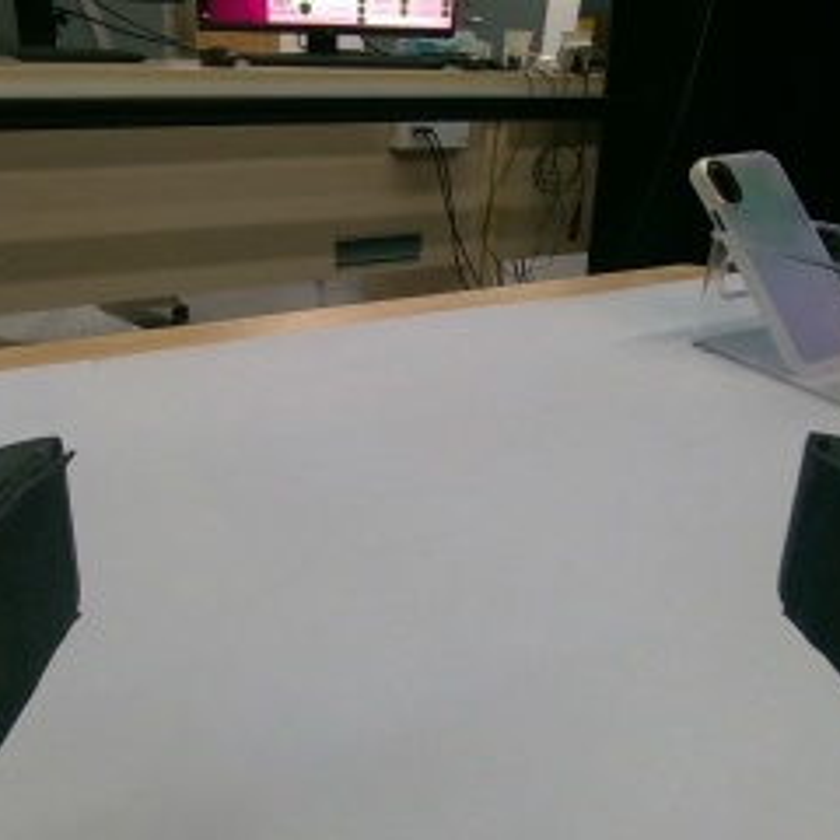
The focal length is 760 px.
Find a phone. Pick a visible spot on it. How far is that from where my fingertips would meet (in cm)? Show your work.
Where the fingertips would meet: at (408, 470), depth: about 11.4 cm
Phone: at (743, 183), depth: about 47.1 cm
Ahead = object depth - fingertip depth = 47.1 - 11.4 = 35.7 cm
Right of the fingertips: about 23.9 cm
Down from the fingertips: about -15.5 cm
Distance = sqrt(ahead^2 + right^2 + down^2) = sqrt(35.7^2 + 23.9^2 + (-15.5)^2) = 45.7 cm
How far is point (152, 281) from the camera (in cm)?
146.4
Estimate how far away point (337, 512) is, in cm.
30.7
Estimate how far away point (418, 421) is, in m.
0.383
